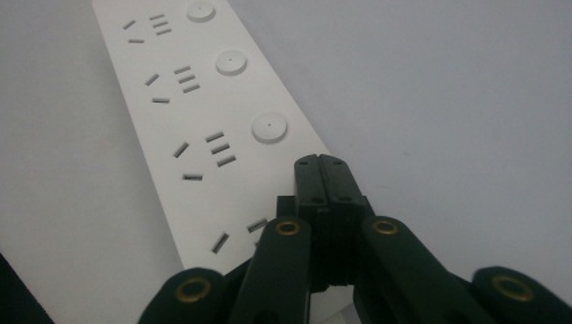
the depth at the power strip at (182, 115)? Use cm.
12.7 cm.
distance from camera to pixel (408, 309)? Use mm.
49 mm.
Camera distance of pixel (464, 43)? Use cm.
19.8 cm.
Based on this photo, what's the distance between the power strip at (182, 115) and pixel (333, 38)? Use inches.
4.8 in.
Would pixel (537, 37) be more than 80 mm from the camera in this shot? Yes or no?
Yes.
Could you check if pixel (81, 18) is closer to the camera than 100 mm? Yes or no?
No.
